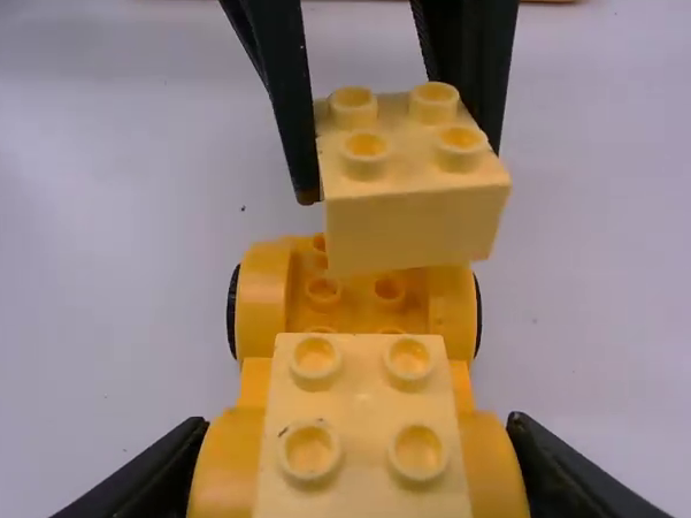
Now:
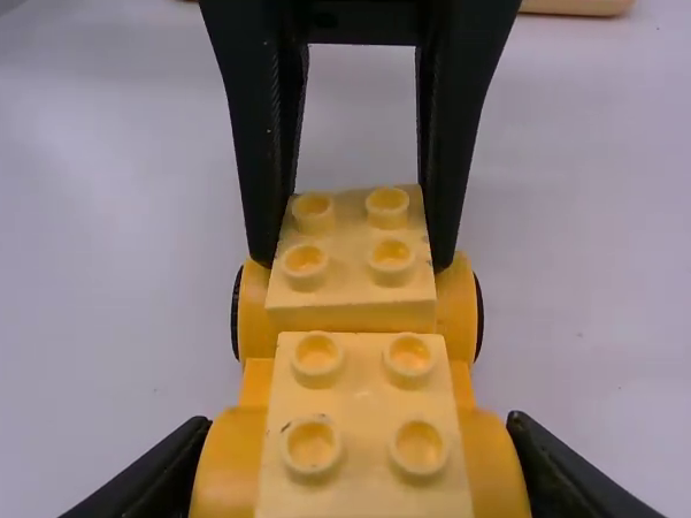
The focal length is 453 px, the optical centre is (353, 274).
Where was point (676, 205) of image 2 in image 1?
[626, 184]
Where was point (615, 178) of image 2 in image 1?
[568, 160]
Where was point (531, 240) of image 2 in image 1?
hidden
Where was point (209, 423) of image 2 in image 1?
on the gripper
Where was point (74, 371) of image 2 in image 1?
[23, 373]
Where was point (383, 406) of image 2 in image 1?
moved
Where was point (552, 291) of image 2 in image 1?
[504, 272]
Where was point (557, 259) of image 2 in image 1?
[509, 241]
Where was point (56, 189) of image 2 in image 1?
[4, 190]
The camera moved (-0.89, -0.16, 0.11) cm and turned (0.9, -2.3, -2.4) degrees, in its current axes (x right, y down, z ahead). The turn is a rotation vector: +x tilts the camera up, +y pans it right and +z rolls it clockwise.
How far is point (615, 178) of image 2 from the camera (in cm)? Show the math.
Match in image 1: (568, 160)
Lens distortion: small
Corrected for the turn = (568, 160) rotated by (-0.9, 2.3, 2.4) degrees = (594, 175)
Parallax in x = 594 - 615 = -21 px
Pixels from centre = 594 - 353 = 241 px
Depth = (focal length * move right - pixels from centre * move ahead) / parallax = (453 * (-0.89) - 241 * 0.11) / (-21) = (-403.17 - 26.51) / (-21) = -429.68 / (-21) = 20.5 cm
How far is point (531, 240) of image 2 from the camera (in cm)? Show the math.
Match in image 1: hidden, so can't triangulate
Depth by eye: about 16.6 cm
